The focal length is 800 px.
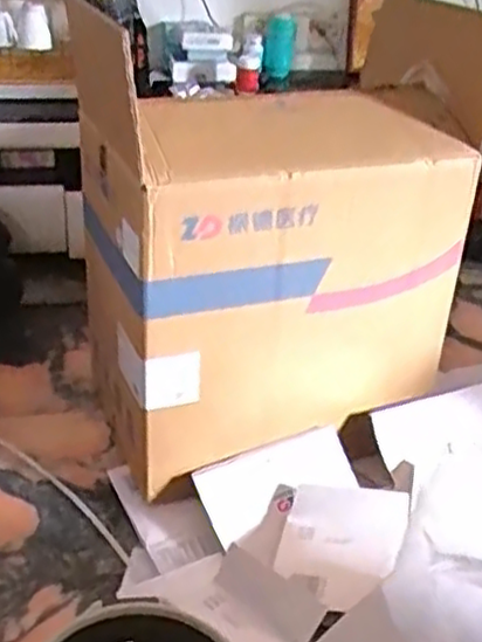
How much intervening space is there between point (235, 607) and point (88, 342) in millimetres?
670

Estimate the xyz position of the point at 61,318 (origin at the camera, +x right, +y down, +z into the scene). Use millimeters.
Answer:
(-383, -5, 1682)

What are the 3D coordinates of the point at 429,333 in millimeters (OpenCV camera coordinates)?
(305, 21, 1301)

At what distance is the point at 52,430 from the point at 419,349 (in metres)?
0.664

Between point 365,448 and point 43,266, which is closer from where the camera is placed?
point 365,448

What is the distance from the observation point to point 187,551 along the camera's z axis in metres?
1.227

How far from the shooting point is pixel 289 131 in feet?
3.767

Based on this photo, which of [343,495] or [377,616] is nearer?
[377,616]

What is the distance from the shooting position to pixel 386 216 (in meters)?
1.201

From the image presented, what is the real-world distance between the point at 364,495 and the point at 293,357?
235 mm

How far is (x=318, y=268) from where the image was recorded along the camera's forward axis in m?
1.191

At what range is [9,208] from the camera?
1.633 m

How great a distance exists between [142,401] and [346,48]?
1.332m

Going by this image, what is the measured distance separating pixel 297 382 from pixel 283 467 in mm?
149

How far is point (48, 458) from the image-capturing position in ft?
4.621

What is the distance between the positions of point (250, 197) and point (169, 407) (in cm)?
34.4

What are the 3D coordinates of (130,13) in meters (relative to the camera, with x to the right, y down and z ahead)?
(-0.246, -0.684, 1.763)

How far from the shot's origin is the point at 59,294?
1802 mm

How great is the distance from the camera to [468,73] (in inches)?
48.70

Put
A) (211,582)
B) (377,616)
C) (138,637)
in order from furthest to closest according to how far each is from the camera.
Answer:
(211,582), (377,616), (138,637)

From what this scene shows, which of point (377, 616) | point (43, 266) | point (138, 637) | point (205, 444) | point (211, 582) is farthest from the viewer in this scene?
point (43, 266)

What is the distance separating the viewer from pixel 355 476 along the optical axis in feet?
4.358
